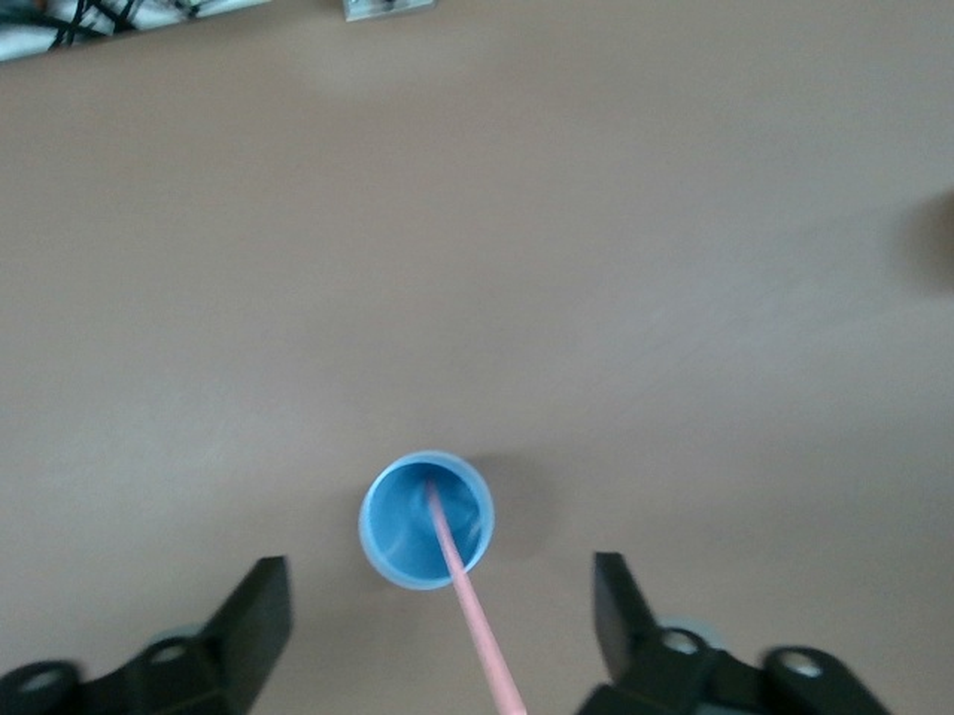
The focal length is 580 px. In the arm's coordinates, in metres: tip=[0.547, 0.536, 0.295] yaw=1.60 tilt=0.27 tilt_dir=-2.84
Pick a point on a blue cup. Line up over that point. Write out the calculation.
Blue cup: at (395, 525)
Where the gripper would land: (488, 497)
Gap right in the picture ≈ -0.062 m
Gap up in the picture ≈ -0.017 m
Picture right, in the arm's axes = (cos(yaw), sin(yaw)) = (cos(1.60), sin(1.60)) = (-0.029, 1.000)
Picture up, in the arm's axes = (-sin(yaw), cos(yaw)) = (-1.000, -0.029)
Move = gap right · picture right + gap up · picture up = -0.062 · (-0.029, 1.000) + (-0.017) · (-1.000, -0.029) = (0.019, -0.062) m
New position = tip + move = (0.547, 0.536) + (0.019, -0.062) = (0.566, 0.474) m
Distance to move = √(0.019² + (-0.062)²) = 0.065 m
Lined up to begin with (within 0.02 m)? 0.065 ≥ 0.02, so no
